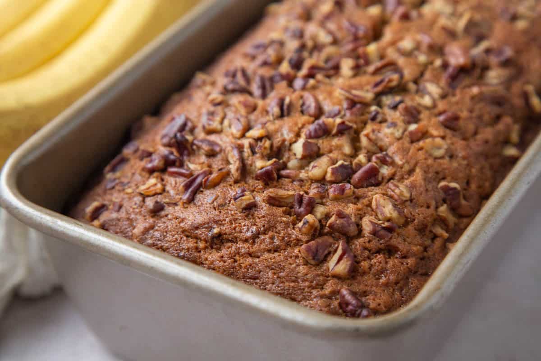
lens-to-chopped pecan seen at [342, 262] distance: 0.23 meters
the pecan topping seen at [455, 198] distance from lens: 0.25 meters
